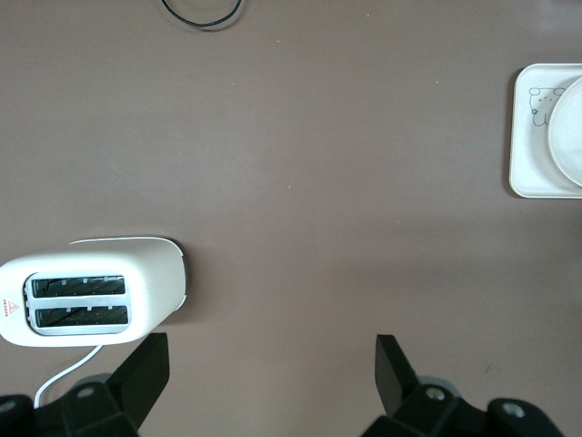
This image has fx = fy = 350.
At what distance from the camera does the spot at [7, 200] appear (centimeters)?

62.6 cm

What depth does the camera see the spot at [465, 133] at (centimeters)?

59.9 cm

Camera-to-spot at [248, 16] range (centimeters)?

59.2 cm

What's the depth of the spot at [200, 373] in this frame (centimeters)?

64.4 cm

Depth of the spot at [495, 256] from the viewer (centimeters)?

61.4 cm

